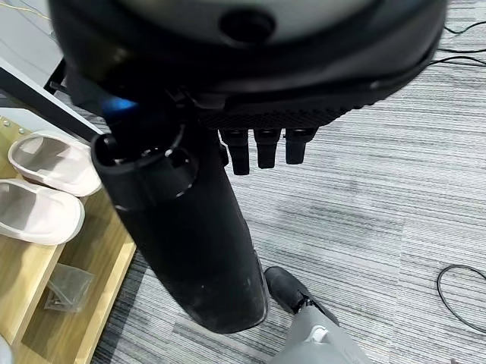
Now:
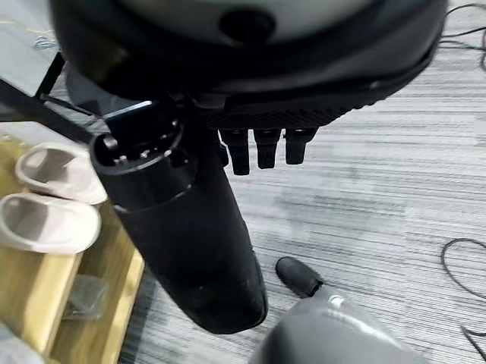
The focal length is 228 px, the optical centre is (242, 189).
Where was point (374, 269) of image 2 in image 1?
[364, 288]
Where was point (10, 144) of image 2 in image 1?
[8, 129]
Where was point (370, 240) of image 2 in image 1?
[363, 257]
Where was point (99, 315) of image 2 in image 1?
[79, 308]
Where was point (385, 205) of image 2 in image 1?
[382, 223]
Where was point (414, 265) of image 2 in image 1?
[406, 287]
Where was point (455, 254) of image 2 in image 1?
[450, 280]
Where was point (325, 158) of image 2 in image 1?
[325, 168]
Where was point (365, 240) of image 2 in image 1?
[358, 256]
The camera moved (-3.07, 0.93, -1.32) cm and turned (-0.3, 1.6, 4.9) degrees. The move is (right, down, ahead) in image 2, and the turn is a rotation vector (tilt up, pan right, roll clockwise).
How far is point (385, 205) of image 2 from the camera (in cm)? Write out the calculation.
In image 1: (382, 223)
Lens distortion: small
Without the rotation = (382, 223) rotated by (0.3, -1.6, -4.9) degrees = (376, 210)
Shift in x = 376 − 385 = -9 px, too small to triangulate
Depth ≈ 58.2 cm
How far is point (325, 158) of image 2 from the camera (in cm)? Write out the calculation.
In image 1: (325, 168)
Lens distortion: small
Without the rotation = (325, 168) rotated by (0.3, -1.6, -4.9) degrees = (316, 160)
Shift in x = 316 − 325 = -9 px, too small to triangulate
Depth ≈ 66.0 cm
